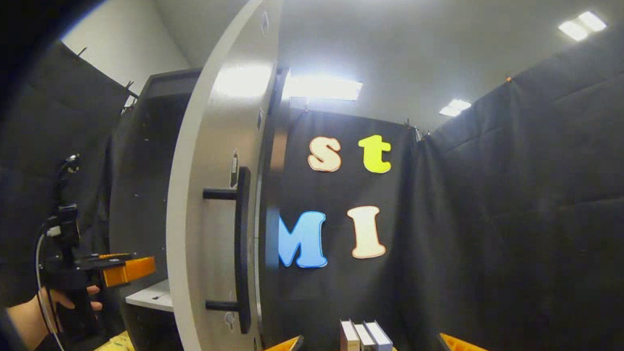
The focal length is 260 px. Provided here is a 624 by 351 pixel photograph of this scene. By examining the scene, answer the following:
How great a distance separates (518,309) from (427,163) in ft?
2.532

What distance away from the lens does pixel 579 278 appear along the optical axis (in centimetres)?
26.7

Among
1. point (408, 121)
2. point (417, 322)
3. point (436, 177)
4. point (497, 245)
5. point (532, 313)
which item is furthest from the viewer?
point (408, 121)

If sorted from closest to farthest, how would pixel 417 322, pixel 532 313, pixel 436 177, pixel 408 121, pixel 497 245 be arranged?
1. pixel 532 313
2. pixel 497 245
3. pixel 417 322
4. pixel 436 177
5. pixel 408 121

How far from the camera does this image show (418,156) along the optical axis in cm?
110.8

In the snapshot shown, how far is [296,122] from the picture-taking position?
47.34 inches

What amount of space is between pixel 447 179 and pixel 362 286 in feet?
1.858

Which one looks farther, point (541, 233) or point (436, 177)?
point (436, 177)

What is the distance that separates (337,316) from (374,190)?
0.598 m

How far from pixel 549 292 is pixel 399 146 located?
3.154ft

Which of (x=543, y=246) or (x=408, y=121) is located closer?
(x=543, y=246)

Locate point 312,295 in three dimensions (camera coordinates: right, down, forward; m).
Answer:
(-0.016, 0.492, 0.848)

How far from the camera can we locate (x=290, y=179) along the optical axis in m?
1.068

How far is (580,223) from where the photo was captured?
12.22 inches

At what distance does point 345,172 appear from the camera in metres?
1.094

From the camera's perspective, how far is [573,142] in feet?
1.194

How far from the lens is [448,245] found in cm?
77.3

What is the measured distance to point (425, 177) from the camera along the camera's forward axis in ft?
3.327

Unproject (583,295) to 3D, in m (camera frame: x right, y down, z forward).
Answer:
(0.541, 0.246, 0.240)

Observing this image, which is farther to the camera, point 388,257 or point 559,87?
point 388,257

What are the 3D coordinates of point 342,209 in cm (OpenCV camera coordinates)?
(12.1, 15.4, 101.1)

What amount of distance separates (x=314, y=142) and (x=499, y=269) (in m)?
0.923

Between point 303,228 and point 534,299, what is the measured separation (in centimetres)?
82.5
